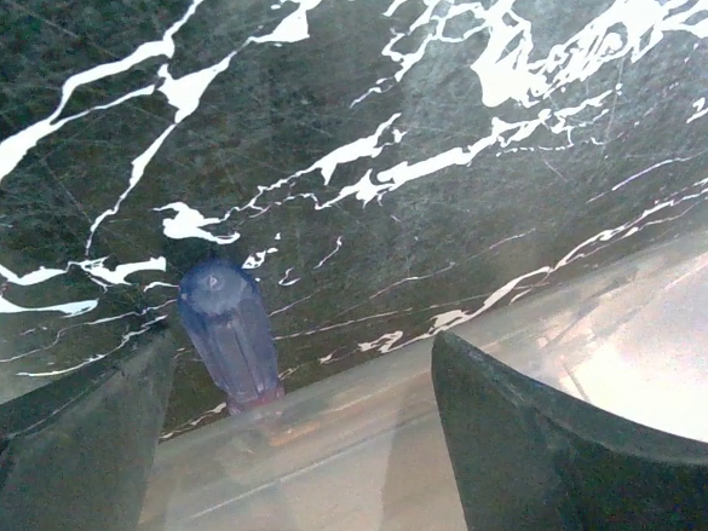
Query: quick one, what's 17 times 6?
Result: 102
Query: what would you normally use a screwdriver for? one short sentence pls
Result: It's used to turn screws, to tighten or loosen them.
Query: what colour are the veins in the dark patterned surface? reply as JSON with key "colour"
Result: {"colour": "white"}
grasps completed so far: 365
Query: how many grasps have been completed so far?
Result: 365 grasps
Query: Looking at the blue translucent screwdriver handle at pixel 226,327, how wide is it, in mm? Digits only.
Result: 21
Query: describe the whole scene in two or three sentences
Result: A translucent blue, ridged handle-like object lies on a dark stone-look surface with bold white veins. Two dark gripper fingers come in from the bottom corners. A pale, shiny strip runs along the lower edge of the dark surface, with a bright glare on the right.
